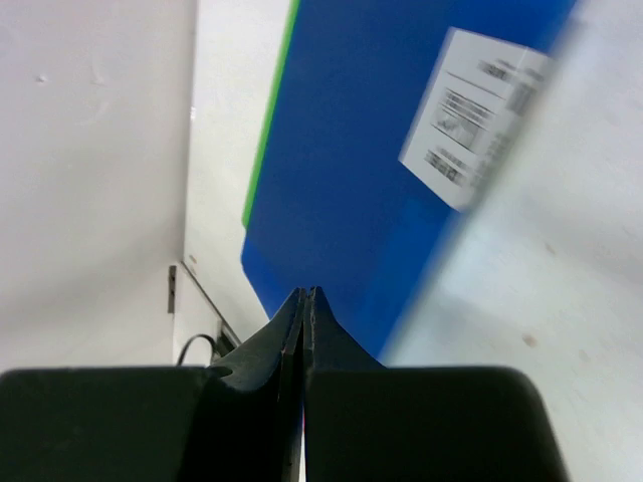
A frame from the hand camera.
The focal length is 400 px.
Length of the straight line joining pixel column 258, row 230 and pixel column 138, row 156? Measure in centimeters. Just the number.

27.8

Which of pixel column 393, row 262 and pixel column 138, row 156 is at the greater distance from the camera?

pixel column 138, row 156

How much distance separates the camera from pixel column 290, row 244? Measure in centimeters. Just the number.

36.9

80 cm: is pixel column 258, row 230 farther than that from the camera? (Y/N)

N

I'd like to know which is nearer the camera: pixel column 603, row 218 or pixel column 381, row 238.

pixel column 603, row 218

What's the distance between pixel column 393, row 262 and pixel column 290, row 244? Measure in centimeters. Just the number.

13.0

